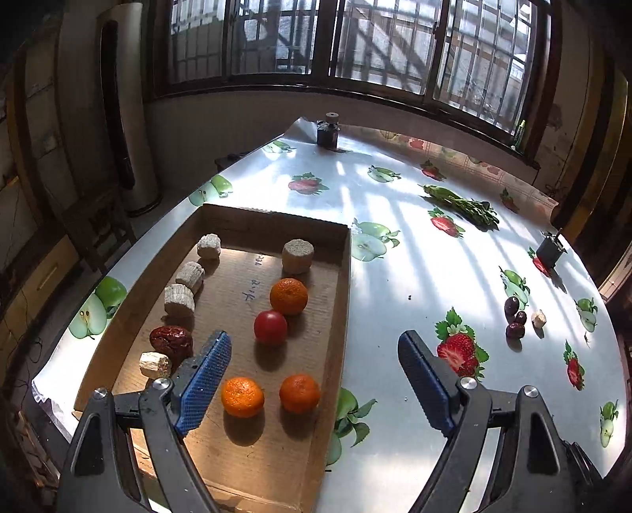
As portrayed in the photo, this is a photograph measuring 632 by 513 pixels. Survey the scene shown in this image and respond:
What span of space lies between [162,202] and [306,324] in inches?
77.58

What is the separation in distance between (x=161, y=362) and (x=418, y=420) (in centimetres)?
22.7

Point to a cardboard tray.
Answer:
(339, 299)

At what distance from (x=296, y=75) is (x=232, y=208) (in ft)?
4.34

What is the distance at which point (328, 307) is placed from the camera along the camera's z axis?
249 mm

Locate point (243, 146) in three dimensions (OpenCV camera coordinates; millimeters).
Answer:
(-458, -764, 1374)

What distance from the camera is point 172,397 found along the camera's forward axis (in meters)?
0.06

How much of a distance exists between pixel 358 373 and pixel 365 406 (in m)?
0.03

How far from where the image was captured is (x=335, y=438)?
6.25 inches

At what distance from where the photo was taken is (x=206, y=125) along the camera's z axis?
1.31 metres

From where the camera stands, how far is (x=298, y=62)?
1.05 m

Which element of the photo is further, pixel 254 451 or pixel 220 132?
pixel 220 132

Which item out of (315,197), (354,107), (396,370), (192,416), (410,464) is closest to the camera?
(192,416)

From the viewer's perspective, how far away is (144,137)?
1.28 m

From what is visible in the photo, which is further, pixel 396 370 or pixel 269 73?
pixel 269 73

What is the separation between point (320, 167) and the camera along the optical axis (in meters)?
0.50

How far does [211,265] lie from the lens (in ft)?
0.88

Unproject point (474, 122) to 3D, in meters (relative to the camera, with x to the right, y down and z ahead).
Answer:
(0.896, -0.804, 0.966)
